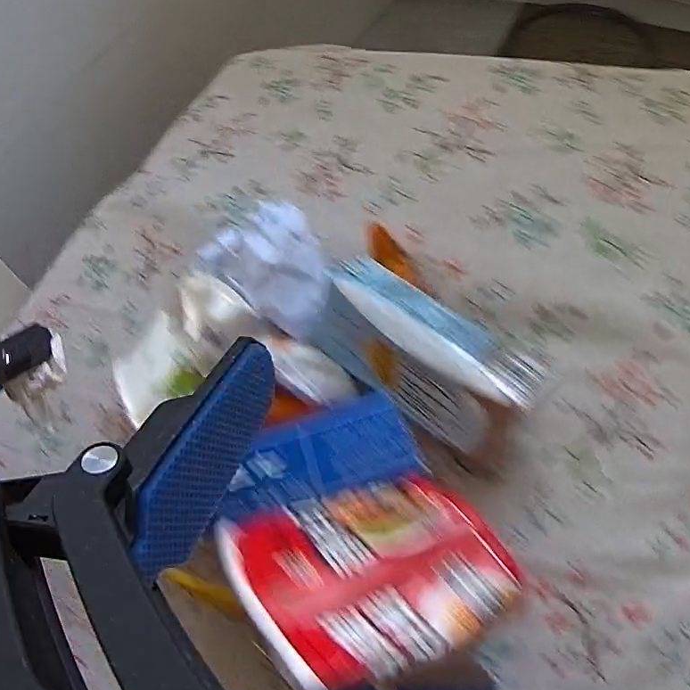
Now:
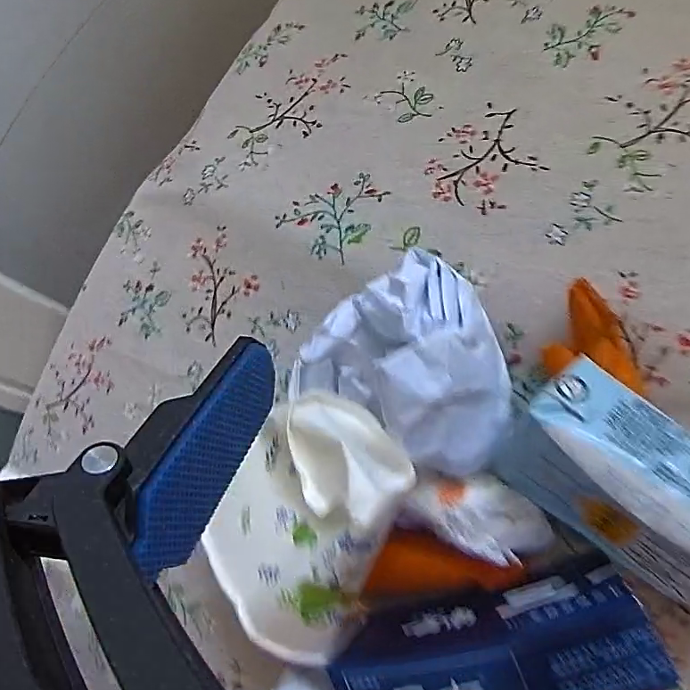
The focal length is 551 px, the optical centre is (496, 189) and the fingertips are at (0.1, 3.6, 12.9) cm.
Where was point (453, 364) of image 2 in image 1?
[285, 246]
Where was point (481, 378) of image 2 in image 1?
[304, 264]
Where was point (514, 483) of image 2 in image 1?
[329, 353]
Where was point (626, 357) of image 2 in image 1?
[407, 272]
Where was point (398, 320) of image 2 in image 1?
[256, 225]
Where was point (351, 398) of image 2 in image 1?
[222, 279]
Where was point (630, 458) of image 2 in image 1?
[388, 302]
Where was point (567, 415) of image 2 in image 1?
[350, 277]
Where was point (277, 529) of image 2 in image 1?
[166, 359]
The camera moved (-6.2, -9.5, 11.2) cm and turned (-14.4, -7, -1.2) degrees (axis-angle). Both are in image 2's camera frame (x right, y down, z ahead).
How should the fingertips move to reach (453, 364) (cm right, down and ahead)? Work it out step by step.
In image 1: (285, 246)
Lens distortion: small
Without the rotation = (285, 246) rotated by (14.4, 7, 1.2) degrees = (359, 103)
Shift in y = 103 - 364 = -261 px
Pixels from centre = 103 - 189 = -86 px
Depth = (focal length * move down - pixels from centre * move ahead) / shift = (551 * (-9.5) - (-86) * 11.2) / (-261) = (-5234.5 - (-963.2)) / (-261) = -4271.3 / (-261) = 16.4 cm
Right of the camera: about -1.3 cm
Down from the camera: about 5.4 cm
Offset = (right, down, depth) - fingertips = (-1.3, 5.4, 16.4) - (0.1, 3.6, 12.9) = (-1.4, 1.8, 3.5) cm
Would closing now pinch that exact spot? no
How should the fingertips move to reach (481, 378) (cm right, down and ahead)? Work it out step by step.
In image 1: (304, 264)
Lens distortion: small
Without the rotation = (304, 264) rotated by (14.4, 7, 1.2) degrees = (377, 121)
Shift in y = 121 - 378 = -257 px
Pixels from centre = 121 - 189 = -68 px
Depth = (focal length * move down - pixels from centre * move ahead) / shift = (551 * (-9.5) - (-68) * 11.2) / (-257) = (-5234.5 - (-761.6)) / (-257) = -4472.9 / (-257) = 17.4 cm
Right of the camera: about -0.5 cm
Down from the camera: about 6.2 cm
Offset = (right, down, depth) - fingertips = (-0.5, 6.2, 17.4) - (0.1, 3.6, 12.9) = (-0.6, 2.6, 4.5) cm
Would closing now pinch that exact spot? no
